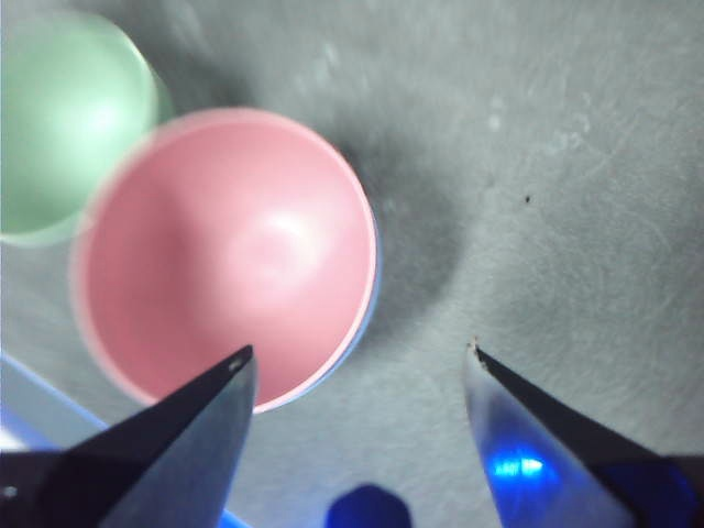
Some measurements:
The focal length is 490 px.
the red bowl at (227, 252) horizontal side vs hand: left
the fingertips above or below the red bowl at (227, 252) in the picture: below
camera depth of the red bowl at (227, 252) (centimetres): 31
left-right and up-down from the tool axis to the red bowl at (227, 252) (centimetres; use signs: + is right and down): [-8, 4]
